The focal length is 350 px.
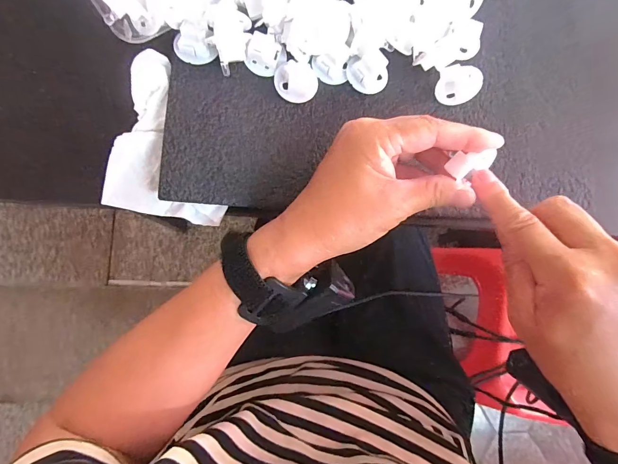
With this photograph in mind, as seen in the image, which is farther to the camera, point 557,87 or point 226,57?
point 557,87

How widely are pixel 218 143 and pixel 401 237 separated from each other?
253 millimetres

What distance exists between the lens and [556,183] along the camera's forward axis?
0.920 ft

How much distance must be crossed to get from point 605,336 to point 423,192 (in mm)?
116

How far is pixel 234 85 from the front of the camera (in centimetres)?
26.2

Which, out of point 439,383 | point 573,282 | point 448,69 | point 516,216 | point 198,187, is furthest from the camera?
point 439,383

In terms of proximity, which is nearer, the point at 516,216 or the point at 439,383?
the point at 516,216

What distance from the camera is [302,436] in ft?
0.903

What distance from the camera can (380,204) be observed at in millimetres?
210

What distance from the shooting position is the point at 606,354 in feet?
0.585

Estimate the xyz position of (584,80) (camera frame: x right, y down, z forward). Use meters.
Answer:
(0.229, -0.126, 0.292)

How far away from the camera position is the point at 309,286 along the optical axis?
260 mm

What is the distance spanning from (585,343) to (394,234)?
24.7 centimetres

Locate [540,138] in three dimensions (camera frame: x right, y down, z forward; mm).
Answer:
(186, -75, 282)

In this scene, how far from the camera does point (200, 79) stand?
25.8 centimetres

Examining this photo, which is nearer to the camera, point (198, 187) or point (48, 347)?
point (198, 187)

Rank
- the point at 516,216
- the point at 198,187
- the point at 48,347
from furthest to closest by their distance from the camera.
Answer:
the point at 48,347 > the point at 198,187 > the point at 516,216

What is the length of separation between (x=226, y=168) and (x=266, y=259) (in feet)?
0.255

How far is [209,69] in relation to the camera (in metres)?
0.261

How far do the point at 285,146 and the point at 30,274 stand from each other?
39.43 inches

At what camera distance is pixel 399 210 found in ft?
0.702

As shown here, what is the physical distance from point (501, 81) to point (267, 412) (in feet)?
1.065

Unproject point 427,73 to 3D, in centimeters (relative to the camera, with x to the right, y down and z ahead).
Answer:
(9.1, -12.2, 27.2)
